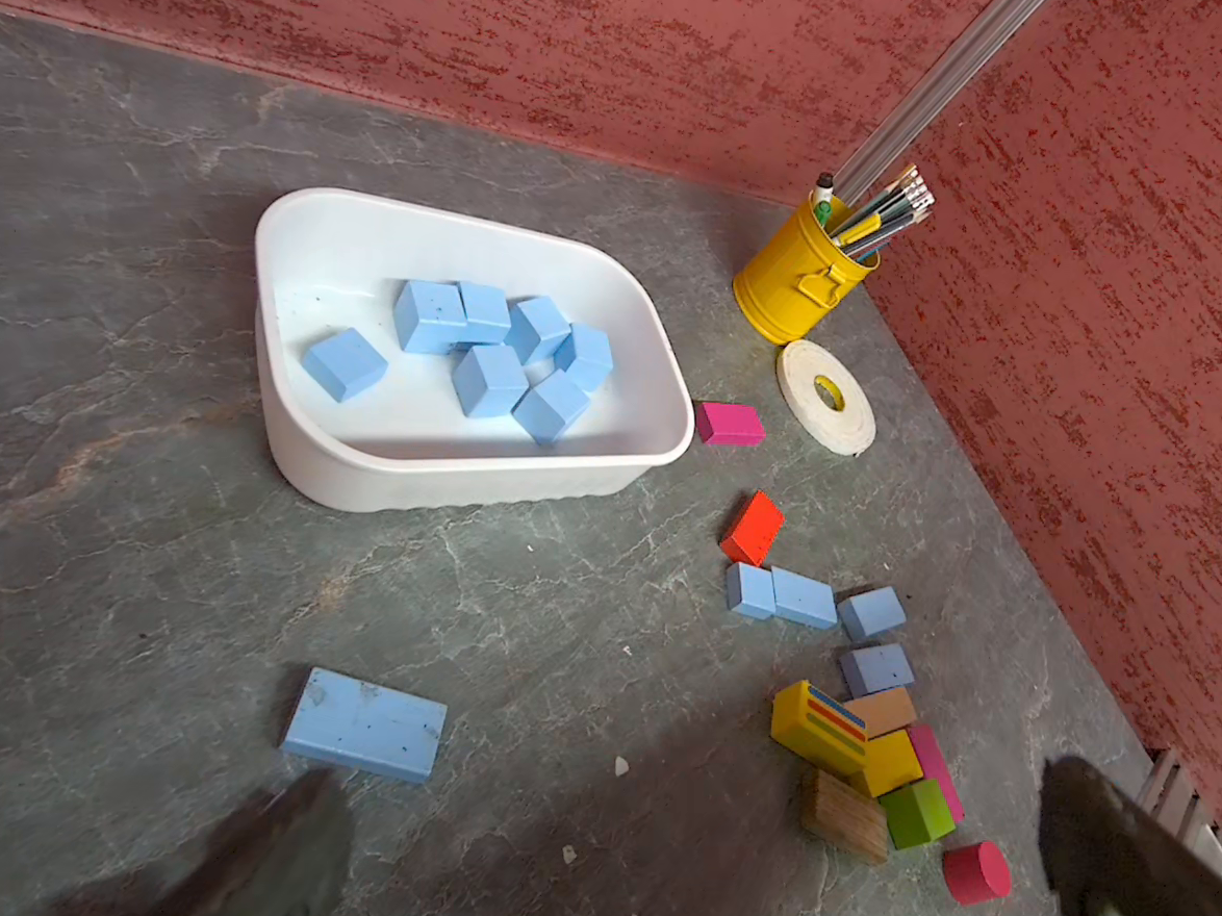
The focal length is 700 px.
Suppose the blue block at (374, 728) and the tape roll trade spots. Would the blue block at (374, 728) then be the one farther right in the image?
yes
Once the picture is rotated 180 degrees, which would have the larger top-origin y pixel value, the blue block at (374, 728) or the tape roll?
the tape roll
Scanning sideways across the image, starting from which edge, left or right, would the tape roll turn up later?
left
